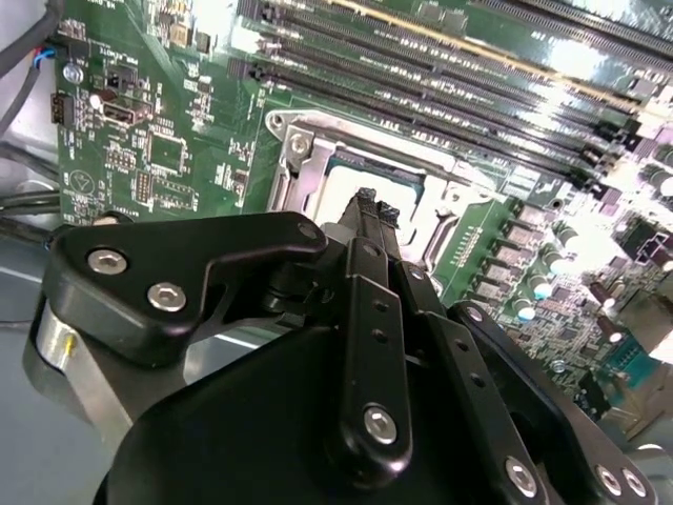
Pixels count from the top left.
In camera coordinates, the cpu seen at (342, 192) has a depth of 18.0 centimetres.
Judging by eye, the spot at pixel (558, 64) is 15.3 centimetres from the camera.
From the viewpoint of this photo, the spot at pixel (157, 116) is 18.0 centimetres away.
The cpu seen at (342, 192) and the spot at pixel (585, 405) are 18.2 centimetres apart.
Looking at the spot at pixel (410, 266) and the spot at pixel (454, 48), the camera sits closer to the spot at pixel (410, 266).
Relative to the camera, the spot at pixel (521, 233) sits at a depth of 18.2 centimetres.
The camera's distance to the spot at pixel (171, 203) comes out to 20.0 centimetres.
